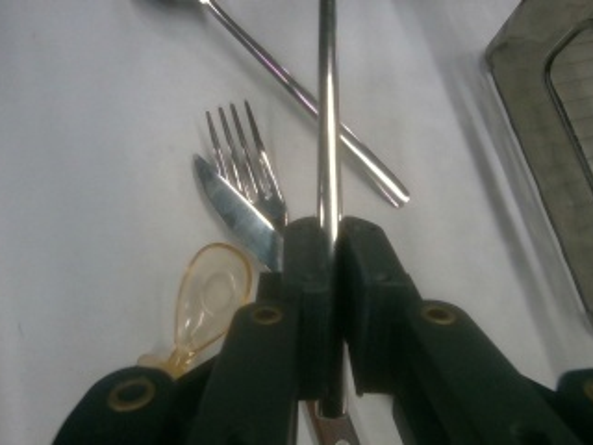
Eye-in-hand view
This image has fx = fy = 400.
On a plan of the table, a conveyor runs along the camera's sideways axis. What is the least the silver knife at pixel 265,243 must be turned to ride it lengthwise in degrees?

45 deg

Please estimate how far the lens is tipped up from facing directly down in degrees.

15 deg

